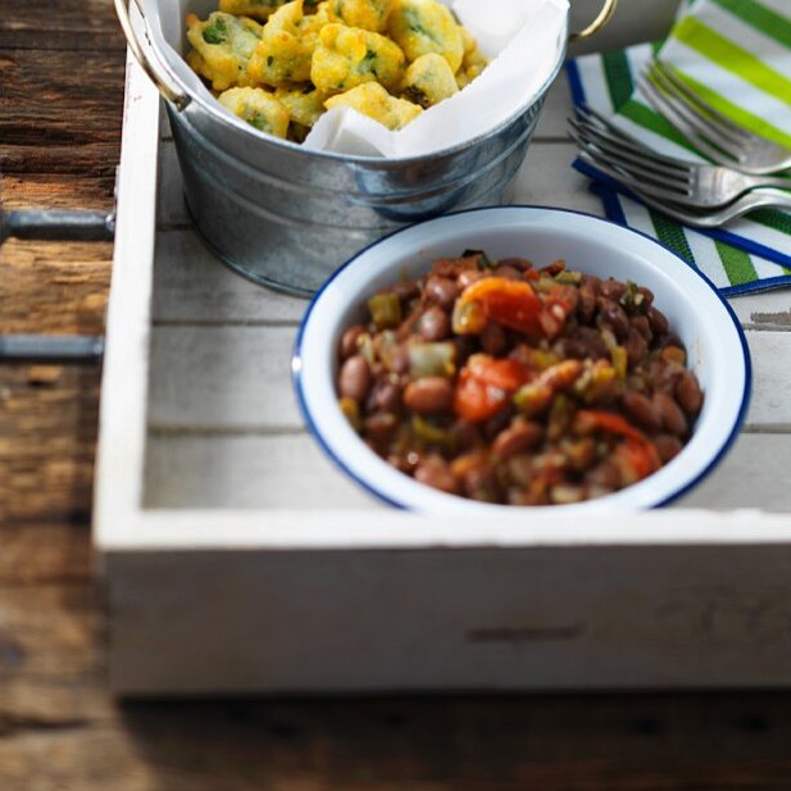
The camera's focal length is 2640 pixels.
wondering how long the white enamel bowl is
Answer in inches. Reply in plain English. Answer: The physical length of the white enamel bowl comes to roughly 5.5 inches.
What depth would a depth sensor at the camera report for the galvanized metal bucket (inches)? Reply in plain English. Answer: The depth of the galvanized metal bucket is 32.4 inches.
